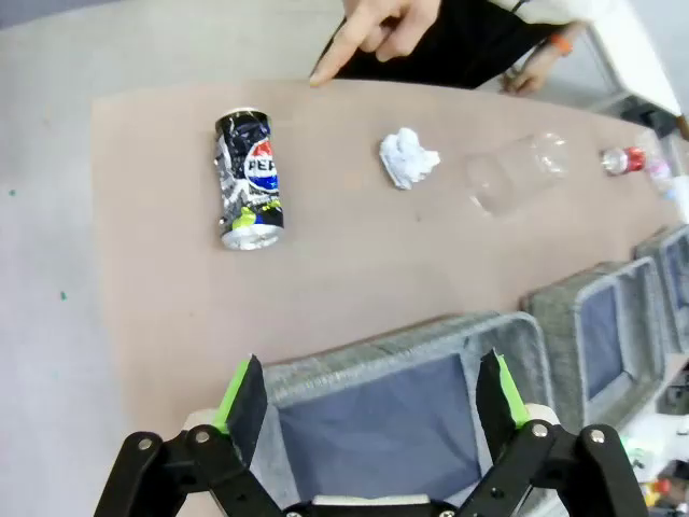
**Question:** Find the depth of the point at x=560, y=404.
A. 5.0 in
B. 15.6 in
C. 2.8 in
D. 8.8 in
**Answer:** B. 15.6 in

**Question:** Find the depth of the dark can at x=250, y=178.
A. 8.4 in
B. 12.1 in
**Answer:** B. 12.1 in

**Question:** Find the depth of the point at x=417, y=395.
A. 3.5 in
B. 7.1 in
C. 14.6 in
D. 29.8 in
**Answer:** C. 14.6 in

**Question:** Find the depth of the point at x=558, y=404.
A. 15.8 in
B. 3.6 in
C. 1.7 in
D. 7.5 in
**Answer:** A. 15.8 in

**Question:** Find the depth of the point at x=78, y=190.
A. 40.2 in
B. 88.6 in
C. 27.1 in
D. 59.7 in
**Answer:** A. 40.2 in

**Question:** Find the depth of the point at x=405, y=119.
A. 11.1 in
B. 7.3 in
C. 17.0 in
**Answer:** C. 17.0 in

